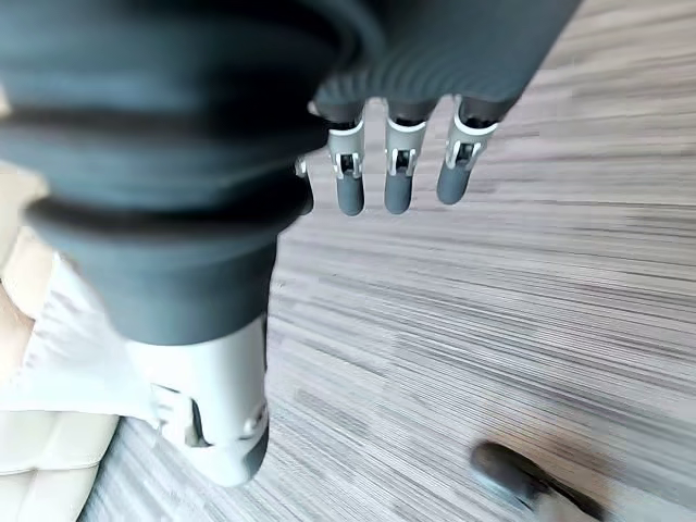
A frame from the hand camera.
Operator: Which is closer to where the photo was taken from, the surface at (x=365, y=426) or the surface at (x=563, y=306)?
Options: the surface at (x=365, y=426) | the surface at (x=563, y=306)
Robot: the surface at (x=563, y=306)
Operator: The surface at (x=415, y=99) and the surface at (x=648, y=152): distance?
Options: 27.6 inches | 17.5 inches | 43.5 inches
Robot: 27.6 inches
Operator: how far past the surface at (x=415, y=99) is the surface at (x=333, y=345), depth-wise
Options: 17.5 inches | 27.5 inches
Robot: 27.5 inches
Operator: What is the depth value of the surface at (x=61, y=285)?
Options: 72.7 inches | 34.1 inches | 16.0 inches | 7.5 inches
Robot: 34.1 inches
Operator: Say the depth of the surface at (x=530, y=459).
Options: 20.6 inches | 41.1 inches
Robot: 20.6 inches
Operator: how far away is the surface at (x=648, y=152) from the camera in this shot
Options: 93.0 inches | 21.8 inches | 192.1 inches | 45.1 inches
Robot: 21.8 inches
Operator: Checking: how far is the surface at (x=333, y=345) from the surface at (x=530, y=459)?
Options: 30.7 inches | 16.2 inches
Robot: 16.2 inches
